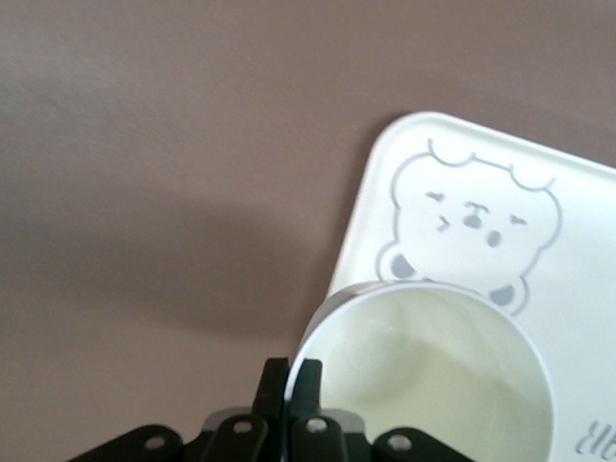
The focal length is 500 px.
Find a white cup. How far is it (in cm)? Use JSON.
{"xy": [424, 356], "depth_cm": 20.5}
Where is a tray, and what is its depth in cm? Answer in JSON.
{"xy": [608, 261], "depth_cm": 29.8}
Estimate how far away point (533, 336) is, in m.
0.302
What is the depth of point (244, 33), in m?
0.275
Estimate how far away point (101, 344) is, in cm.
29.1
